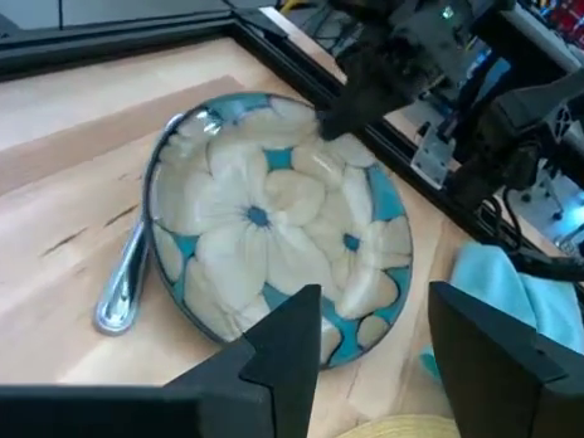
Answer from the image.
The axial distance from the jaws to the dish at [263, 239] is 7.6 inches.
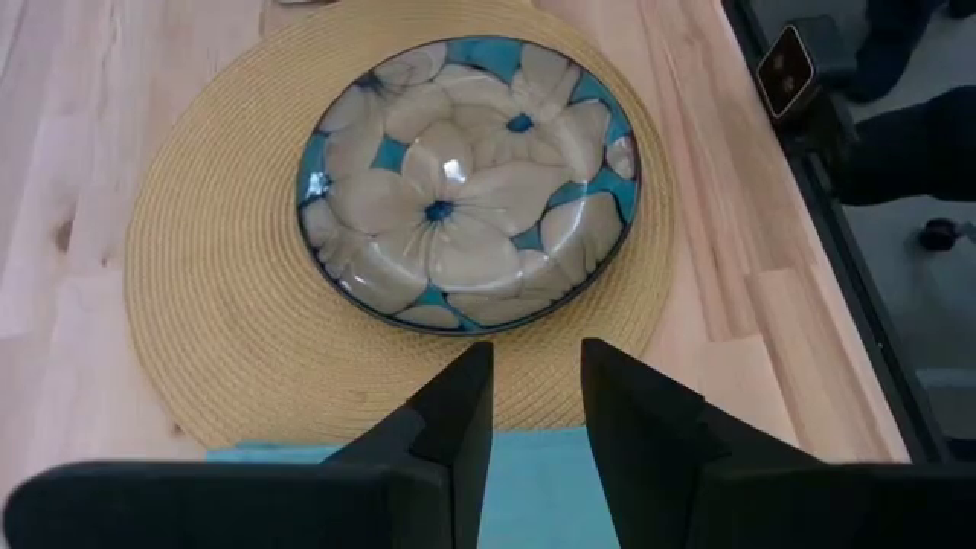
The axial distance from the jaws to the round tan placemat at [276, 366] is 6.5 inches.
